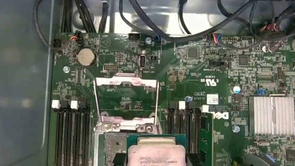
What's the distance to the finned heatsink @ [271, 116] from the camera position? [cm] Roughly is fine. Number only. 22
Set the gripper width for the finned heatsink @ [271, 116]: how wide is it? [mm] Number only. 46
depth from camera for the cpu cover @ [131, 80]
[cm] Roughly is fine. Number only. 24
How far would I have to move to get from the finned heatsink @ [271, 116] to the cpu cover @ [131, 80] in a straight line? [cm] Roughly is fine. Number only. 16
